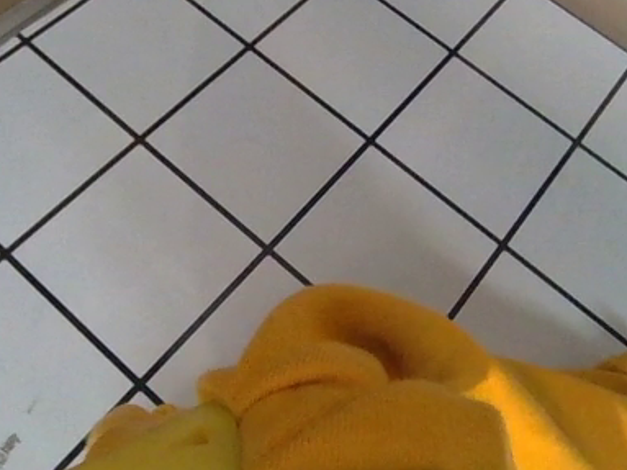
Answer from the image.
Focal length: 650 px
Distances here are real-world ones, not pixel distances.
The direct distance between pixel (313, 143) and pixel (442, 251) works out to 10 centimetres.
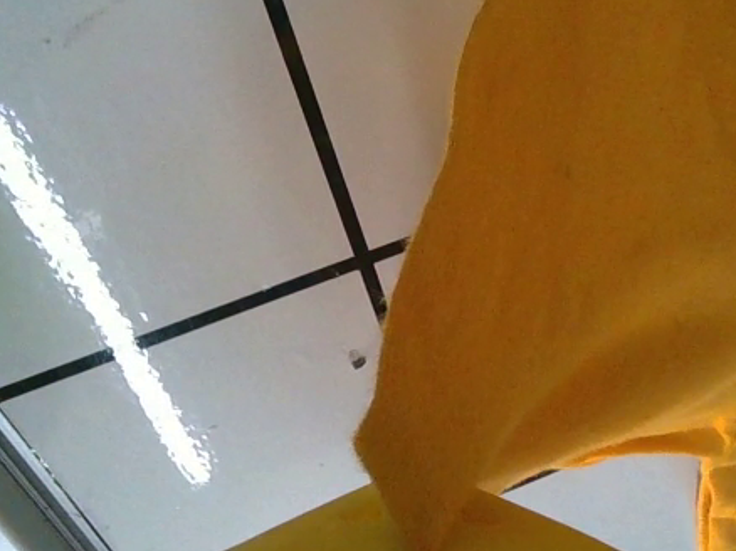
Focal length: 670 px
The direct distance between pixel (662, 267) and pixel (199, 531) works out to 15 centimetres.
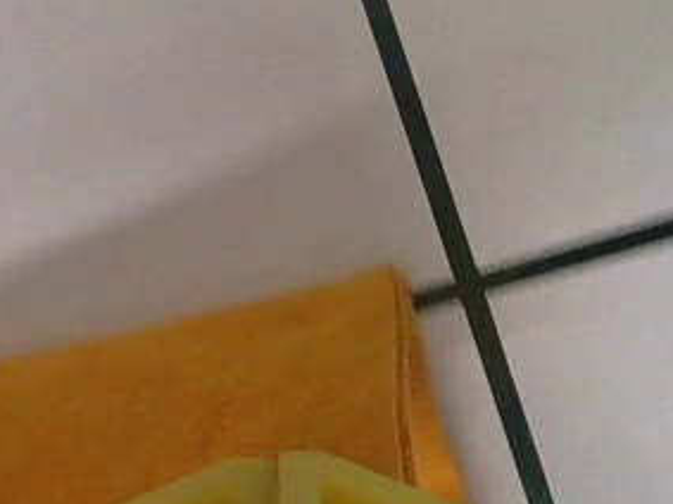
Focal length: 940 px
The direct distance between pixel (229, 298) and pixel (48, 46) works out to 5 centimetres.
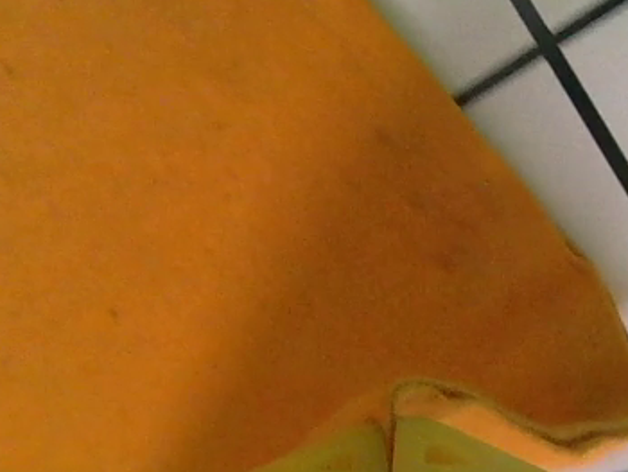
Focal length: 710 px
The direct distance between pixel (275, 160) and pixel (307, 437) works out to 8 centimetres.
